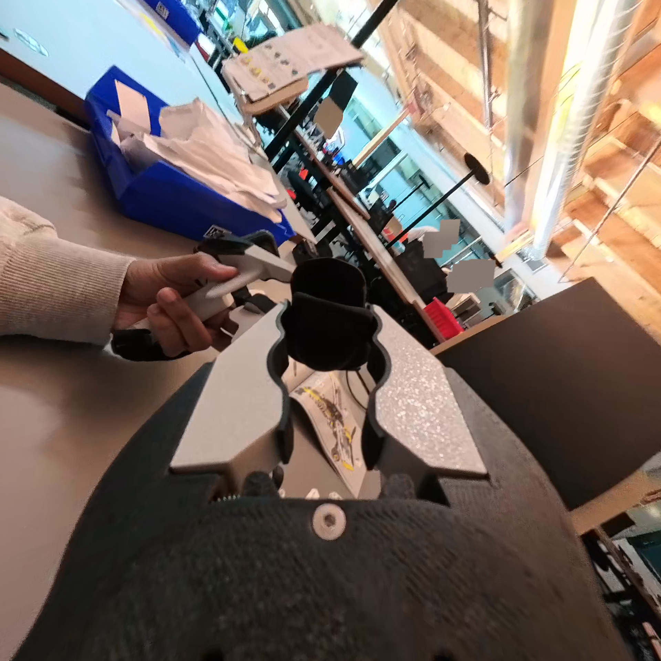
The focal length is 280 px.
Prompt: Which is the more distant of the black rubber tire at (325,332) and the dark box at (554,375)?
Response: the dark box

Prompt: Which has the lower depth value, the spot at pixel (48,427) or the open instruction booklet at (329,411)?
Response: the spot at pixel (48,427)

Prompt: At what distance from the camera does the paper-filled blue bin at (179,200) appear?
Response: 389 mm

